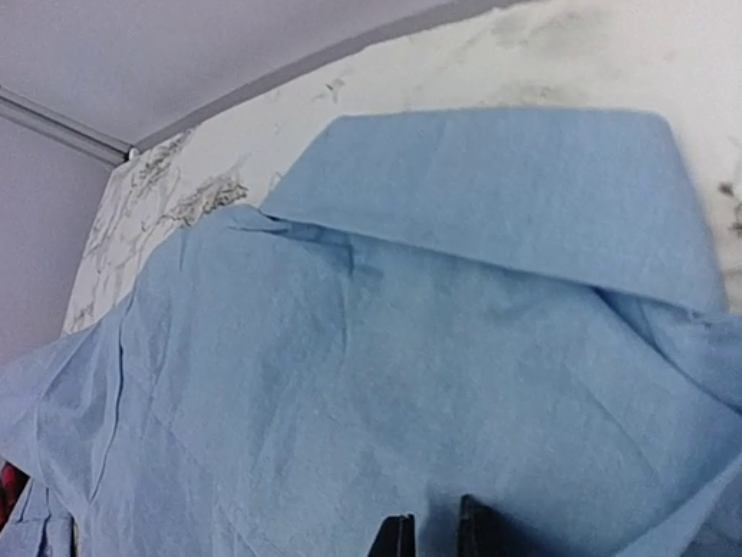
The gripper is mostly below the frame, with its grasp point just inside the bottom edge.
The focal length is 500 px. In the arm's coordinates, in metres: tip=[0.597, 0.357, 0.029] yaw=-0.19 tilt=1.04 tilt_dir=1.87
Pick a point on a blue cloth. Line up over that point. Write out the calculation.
Blue cloth: at (468, 303)
Spot straight below the gripper: (441, 534)
Offset right in the picture ~ 0.008 m
Offset up in the picture ~ 0.052 m
Picture right, in the arm's axes = (cos(yaw), sin(yaw)) = (cos(-0.19), sin(-0.19)) = (0.982, -0.189)
Picture up, in the arm's axes = (-sin(yaw), cos(yaw)) = (0.189, 0.982)
Move = offset right * picture right + offset up * picture up = 0.008 * (0.982, -0.189) + 0.052 * (0.189, 0.982) = (0.018, 0.050) m
Goal = tip + move = (0.597, 0.357) + (0.018, 0.050) = (0.615, 0.407) m
Length of the move = sqrt(0.018**2 + 0.050**2) = 0.053 m
Lined up to begin with (within 0.02 m)? 0.053 >= 0.02, so no
